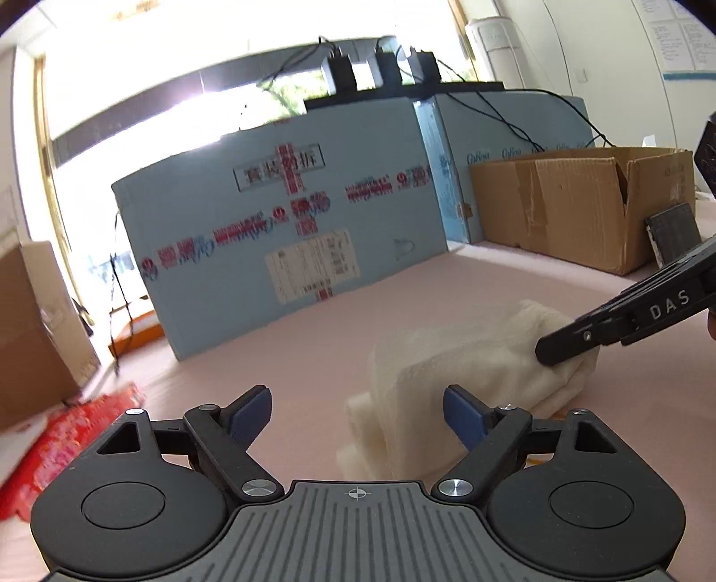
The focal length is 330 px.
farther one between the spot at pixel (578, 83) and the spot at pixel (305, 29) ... spot at pixel (305, 29)
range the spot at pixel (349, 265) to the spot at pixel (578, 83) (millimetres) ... 2217
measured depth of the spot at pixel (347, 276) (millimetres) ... 503
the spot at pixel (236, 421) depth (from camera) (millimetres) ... 109
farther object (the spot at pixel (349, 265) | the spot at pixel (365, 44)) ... spot at pixel (365, 44)
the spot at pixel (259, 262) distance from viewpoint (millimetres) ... 448
